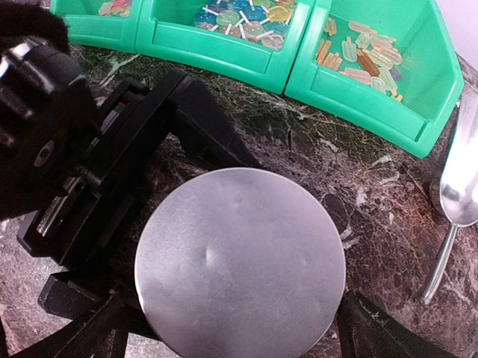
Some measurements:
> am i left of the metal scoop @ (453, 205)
yes
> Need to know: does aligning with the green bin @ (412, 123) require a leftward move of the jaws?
no
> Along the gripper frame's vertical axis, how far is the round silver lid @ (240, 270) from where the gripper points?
up 19 mm
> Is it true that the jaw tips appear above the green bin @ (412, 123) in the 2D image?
no
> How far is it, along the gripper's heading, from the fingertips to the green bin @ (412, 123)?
approximately 91 mm
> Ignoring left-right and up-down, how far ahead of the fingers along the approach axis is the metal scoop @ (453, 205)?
approximately 63 mm
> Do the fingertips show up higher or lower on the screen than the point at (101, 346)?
higher
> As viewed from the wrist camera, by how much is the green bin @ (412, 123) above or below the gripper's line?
up 59 mm
